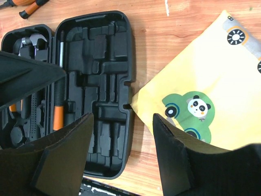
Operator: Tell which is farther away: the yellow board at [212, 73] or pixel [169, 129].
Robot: the yellow board at [212, 73]
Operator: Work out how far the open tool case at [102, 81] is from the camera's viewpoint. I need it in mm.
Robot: ~250 millimetres
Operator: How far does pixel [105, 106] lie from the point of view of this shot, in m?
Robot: ~0.258 metres
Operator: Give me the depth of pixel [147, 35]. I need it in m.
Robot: ~0.250 metres
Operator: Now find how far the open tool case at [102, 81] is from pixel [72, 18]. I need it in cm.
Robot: ~12.1 centimetres
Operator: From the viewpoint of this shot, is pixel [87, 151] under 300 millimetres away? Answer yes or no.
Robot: yes
